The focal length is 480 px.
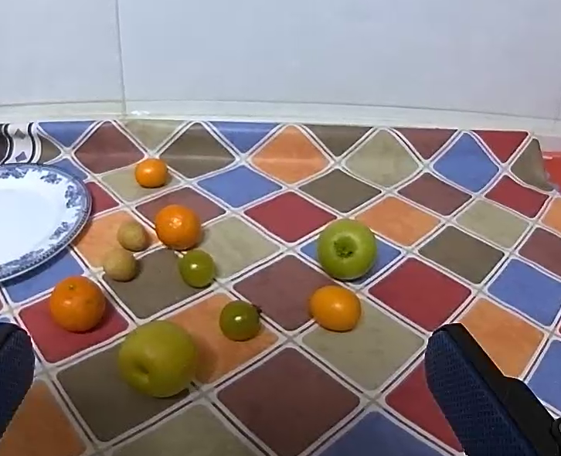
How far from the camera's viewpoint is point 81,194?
1.494 ft

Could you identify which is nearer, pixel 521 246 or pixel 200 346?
pixel 200 346

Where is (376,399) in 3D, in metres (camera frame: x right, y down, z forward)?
(0.065, 0.113, 0.298)

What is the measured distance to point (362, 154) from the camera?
54.9cm

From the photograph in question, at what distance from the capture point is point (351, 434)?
275mm

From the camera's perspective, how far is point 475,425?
0.088 meters

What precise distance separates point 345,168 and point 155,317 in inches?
11.77

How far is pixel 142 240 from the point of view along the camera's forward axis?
403 millimetres

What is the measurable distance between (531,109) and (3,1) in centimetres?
69.7

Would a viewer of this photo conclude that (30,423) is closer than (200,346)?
Yes

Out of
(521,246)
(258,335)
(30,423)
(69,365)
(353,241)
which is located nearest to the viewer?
(30,423)

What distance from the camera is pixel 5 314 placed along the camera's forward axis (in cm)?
32.6

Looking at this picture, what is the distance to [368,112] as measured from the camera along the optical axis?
1.857ft

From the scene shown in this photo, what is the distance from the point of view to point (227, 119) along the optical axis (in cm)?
54.6

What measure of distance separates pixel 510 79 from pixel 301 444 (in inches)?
20.20

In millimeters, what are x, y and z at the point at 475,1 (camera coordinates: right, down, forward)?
(242, -263, 492)

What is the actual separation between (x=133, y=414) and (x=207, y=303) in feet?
0.368

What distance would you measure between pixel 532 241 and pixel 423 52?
253 millimetres

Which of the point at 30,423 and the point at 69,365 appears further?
the point at 69,365

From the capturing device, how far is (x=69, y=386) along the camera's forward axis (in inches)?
11.20

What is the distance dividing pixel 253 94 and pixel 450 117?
253 millimetres

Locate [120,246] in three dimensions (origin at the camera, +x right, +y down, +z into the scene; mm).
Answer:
(-143, 18, 411)

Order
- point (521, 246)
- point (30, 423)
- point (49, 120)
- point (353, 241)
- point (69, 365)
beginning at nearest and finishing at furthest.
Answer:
point (30, 423), point (69, 365), point (353, 241), point (521, 246), point (49, 120)
